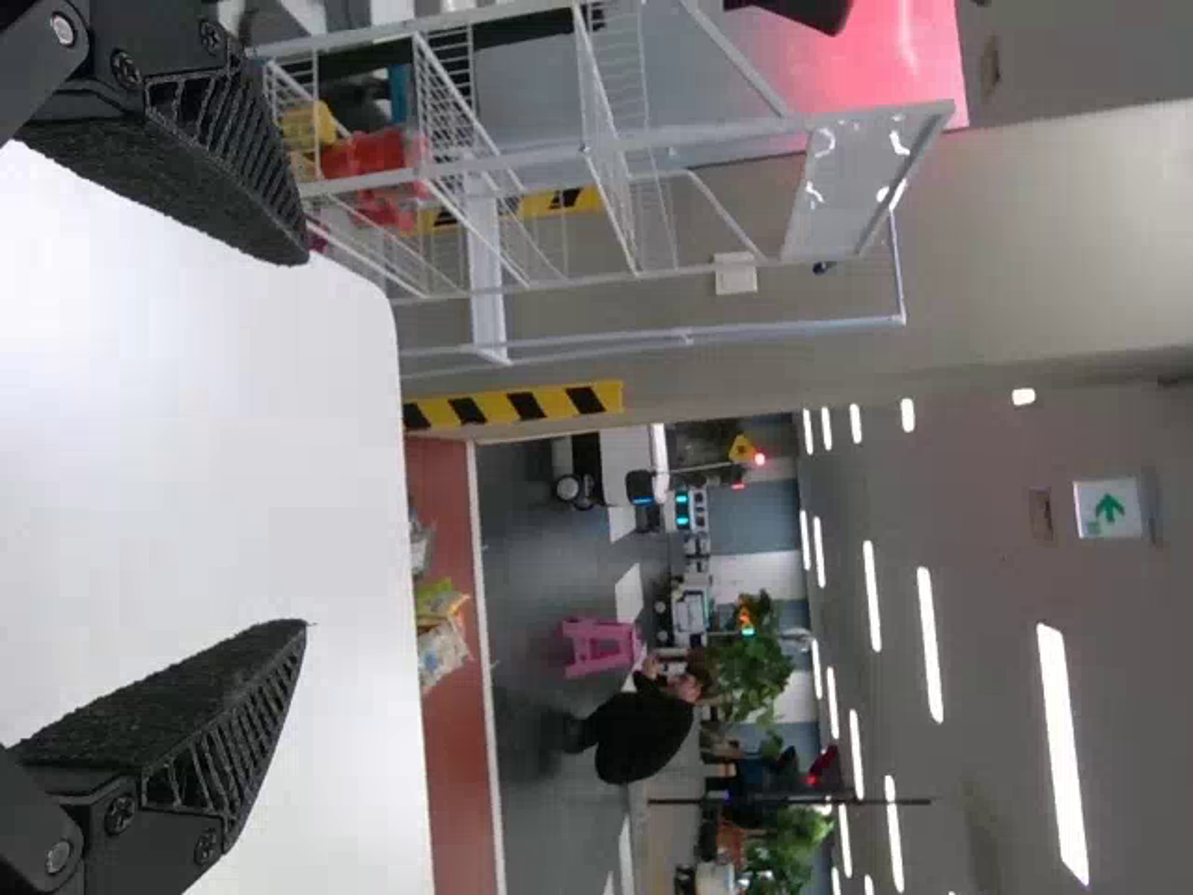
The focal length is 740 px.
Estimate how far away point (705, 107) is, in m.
2.13
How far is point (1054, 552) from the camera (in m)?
3.73
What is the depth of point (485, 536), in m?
3.36
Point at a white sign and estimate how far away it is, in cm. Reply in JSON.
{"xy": [1108, 502], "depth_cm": 280.0}
